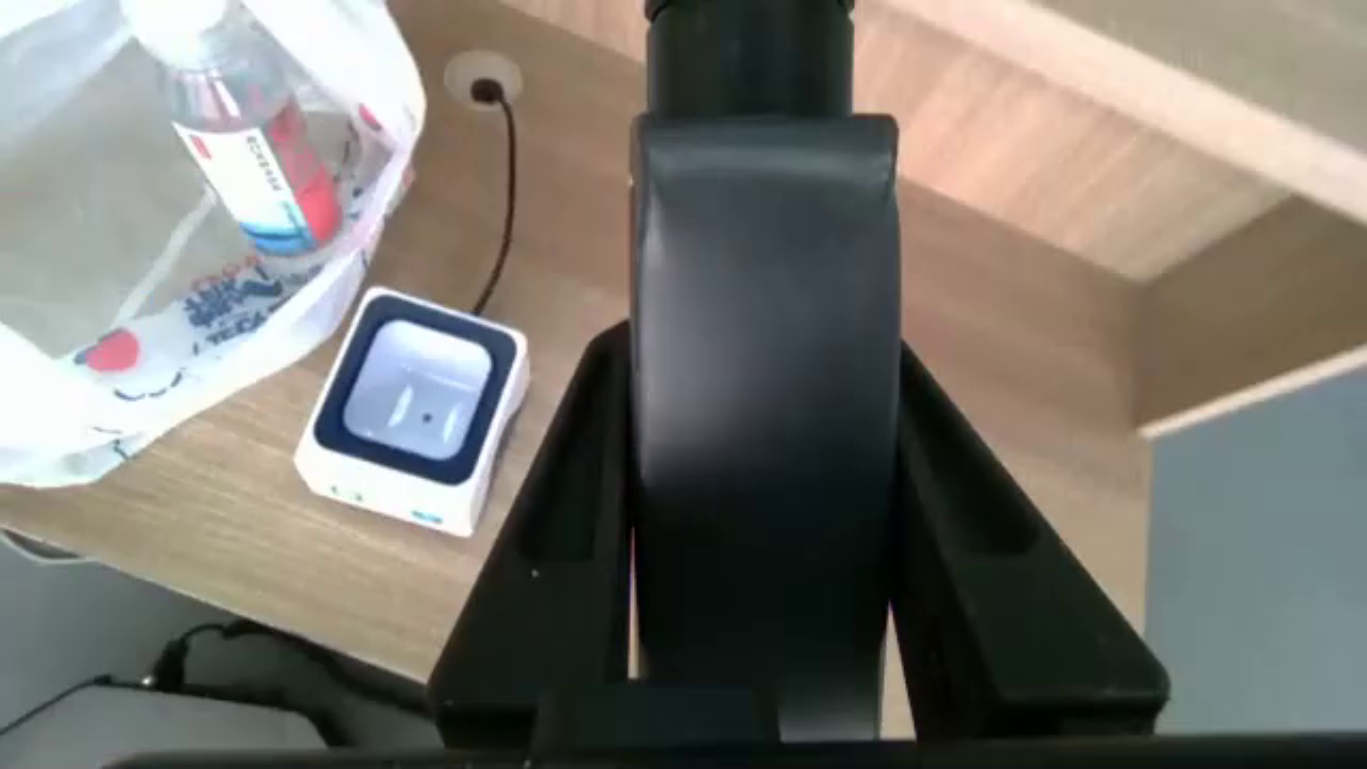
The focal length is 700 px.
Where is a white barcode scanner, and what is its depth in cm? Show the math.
Location: (419, 402)
Opposite edges: (377, 511), (452, 311)
Apparent size = sqrt((452 - 377)^2 + (511 - 311)^2) = 214 px
Real size: about 12.3 cm
Distance = focal length * real size / apparent size = 700 * 12.3 / 214 = 40.2 cm
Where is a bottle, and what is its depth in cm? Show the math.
Location: (225, 82)
Opposite edges: (184, 140), (292, 93)
Apparent size = sqrt((292 - 184)^2 + (140 - 93)^2) = 118 px
Real size: about 5.3 cm
Distance = focal length * real size / apparent size = 700 * 5.3 / 118 = 31.4 cm
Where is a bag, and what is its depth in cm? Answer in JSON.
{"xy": [154, 317], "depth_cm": 42.2}
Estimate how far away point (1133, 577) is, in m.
0.51
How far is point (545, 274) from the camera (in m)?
0.50
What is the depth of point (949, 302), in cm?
56.2
